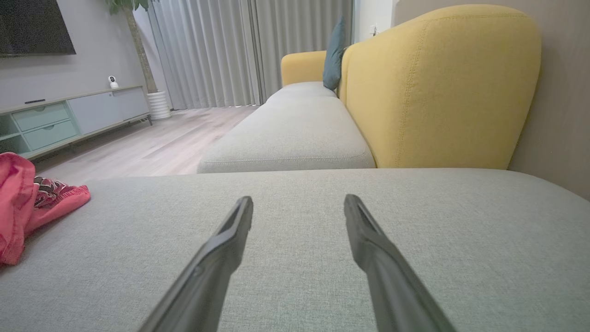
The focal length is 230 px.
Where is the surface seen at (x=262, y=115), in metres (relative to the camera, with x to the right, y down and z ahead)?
(-0.157, -0.328, 1.070)

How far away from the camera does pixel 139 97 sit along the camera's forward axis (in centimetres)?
273.9

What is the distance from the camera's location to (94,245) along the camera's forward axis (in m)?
0.312

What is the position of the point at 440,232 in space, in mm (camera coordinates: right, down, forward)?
(183, 59, 281)

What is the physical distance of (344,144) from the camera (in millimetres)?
698

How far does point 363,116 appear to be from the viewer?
0.906m

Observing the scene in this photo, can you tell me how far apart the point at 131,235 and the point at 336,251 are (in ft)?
0.954

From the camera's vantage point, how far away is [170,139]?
222.3 cm

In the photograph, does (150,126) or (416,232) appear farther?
(150,126)

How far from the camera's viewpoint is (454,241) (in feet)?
0.874

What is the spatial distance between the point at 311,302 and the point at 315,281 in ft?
0.075

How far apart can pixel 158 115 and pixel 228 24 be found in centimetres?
168.4

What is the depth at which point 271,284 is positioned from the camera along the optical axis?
0.236m

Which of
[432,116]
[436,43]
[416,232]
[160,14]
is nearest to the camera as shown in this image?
[416,232]

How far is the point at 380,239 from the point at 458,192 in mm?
365

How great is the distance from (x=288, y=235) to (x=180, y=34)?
426.8 centimetres

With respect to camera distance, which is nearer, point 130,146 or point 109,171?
point 109,171

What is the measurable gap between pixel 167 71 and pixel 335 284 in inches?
176.05

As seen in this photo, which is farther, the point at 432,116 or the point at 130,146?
the point at 130,146

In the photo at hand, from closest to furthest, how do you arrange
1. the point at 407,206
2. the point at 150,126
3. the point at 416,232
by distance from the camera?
the point at 416,232
the point at 407,206
the point at 150,126

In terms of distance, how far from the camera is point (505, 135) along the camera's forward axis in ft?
1.695

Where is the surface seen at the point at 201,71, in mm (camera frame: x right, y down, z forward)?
(-1513, -1831, 3615)

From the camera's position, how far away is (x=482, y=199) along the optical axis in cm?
34.1
